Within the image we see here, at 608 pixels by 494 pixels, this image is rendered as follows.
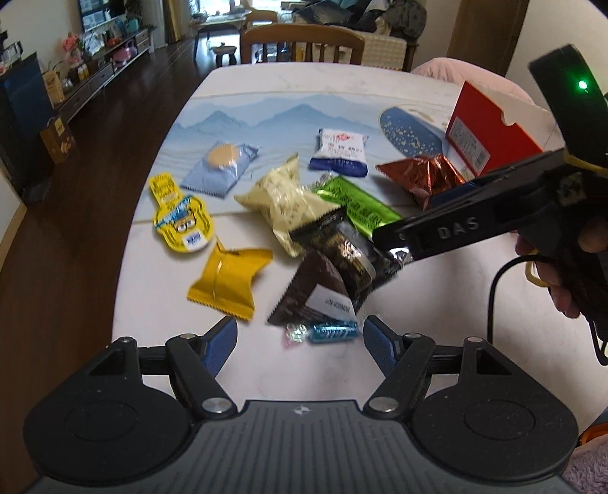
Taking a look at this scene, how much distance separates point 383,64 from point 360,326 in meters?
2.103

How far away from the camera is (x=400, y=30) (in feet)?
4.977

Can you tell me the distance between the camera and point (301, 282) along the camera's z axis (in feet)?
0.625

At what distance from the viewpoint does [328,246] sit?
0.715ft

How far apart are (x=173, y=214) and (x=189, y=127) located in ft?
0.611

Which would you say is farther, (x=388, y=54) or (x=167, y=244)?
(x=388, y=54)

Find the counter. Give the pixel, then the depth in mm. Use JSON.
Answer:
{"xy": [418, 304], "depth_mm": 225}

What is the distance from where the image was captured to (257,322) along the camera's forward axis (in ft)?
0.684

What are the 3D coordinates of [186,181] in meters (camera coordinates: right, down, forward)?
(-0.127, -0.079, 0.288)

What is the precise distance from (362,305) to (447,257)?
10.7 centimetres

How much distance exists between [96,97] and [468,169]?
3293mm

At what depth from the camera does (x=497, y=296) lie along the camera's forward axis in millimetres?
232

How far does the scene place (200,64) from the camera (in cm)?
250.8

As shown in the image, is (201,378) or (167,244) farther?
(167,244)

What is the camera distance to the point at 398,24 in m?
1.464

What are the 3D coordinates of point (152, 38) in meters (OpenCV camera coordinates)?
(-2.177, -3.137, 2.833)

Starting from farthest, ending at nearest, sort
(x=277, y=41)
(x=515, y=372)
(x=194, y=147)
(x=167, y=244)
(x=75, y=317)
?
(x=75, y=317) → (x=277, y=41) → (x=194, y=147) → (x=167, y=244) → (x=515, y=372)

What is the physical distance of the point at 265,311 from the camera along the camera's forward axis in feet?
0.702
